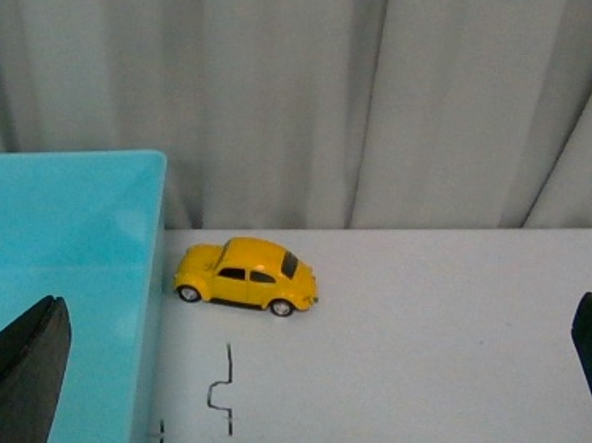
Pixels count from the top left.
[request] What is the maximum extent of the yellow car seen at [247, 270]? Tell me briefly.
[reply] The overall length of the yellow car seen at [247, 270] works out to 10.0 cm.
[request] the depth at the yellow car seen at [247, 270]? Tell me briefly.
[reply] The z-distance from the camera to the yellow car seen at [247, 270] is 44.3 cm.
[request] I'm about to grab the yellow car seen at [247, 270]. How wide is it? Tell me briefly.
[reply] The true width of the yellow car seen at [247, 270] is 4.8 cm.
